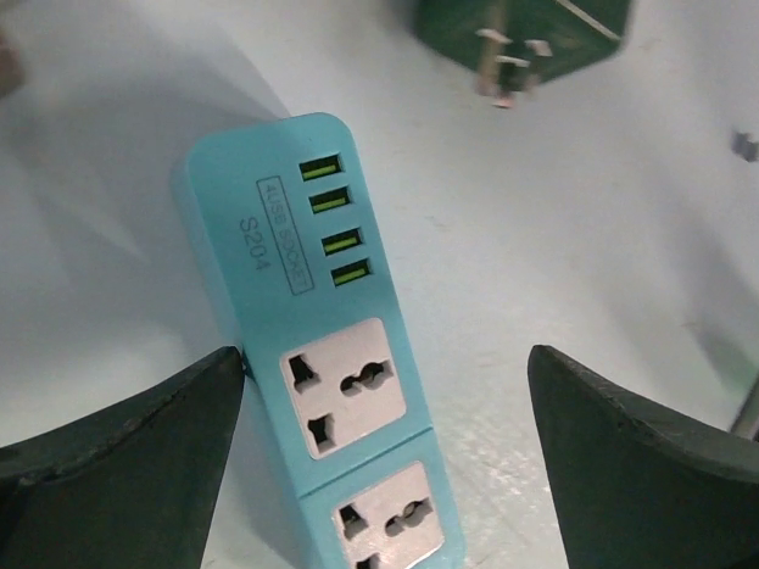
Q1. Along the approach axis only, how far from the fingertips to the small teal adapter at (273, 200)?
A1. Approx. 1.1 in

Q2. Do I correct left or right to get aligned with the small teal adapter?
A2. Left

